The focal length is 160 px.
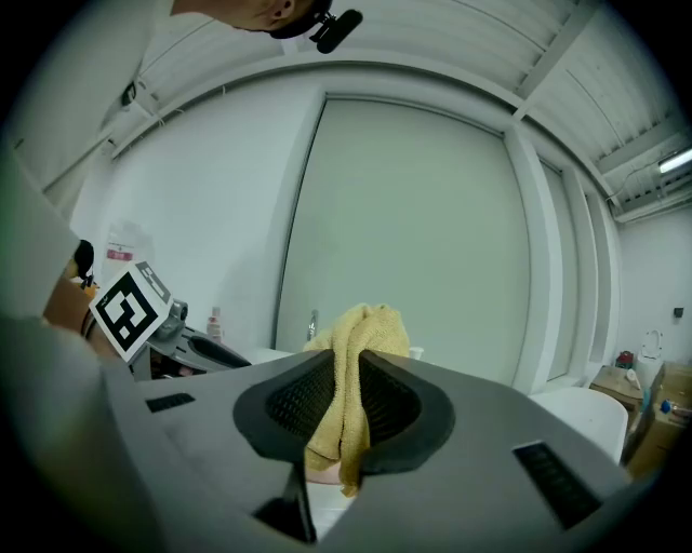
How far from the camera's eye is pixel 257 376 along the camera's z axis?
0.063 metres

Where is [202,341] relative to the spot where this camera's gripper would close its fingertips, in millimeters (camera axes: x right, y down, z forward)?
(-178, 36, 55)

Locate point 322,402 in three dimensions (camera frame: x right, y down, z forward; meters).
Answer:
(-0.015, 0.084, 0.089)

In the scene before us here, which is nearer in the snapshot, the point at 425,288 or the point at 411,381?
the point at 411,381

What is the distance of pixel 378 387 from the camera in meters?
0.081

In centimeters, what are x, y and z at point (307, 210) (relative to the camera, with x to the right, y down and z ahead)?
(-21.3, -34.6, 85.6)

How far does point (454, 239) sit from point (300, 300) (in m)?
0.874

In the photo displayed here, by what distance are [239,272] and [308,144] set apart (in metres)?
0.907

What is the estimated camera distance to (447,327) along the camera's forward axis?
0.720m

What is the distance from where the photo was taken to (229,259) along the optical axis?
67.4 centimetres

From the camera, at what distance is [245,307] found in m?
0.640

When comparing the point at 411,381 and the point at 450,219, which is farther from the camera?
the point at 450,219

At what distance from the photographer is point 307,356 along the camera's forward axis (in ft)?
0.309

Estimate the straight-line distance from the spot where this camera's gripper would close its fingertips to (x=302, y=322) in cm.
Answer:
72.2

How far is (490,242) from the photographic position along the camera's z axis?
76.3 cm

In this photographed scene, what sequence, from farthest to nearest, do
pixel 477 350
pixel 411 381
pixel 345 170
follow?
pixel 345 170
pixel 477 350
pixel 411 381

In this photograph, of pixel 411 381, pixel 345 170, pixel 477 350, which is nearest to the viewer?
pixel 411 381

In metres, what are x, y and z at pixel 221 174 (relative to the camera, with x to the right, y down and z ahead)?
(-0.741, -0.583, 0.742)

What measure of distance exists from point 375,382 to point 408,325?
0.733 meters

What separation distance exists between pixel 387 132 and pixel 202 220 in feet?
4.264

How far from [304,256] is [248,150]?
0.742 metres

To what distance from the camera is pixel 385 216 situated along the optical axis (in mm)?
821

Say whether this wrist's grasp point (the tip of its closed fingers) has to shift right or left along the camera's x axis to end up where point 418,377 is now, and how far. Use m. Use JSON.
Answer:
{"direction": "right", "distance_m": 0.041}

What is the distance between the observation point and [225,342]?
1.714 feet

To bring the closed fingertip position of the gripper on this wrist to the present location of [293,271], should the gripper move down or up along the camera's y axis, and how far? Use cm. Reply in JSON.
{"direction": "up", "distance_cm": 5.8}

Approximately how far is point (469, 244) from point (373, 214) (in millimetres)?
561
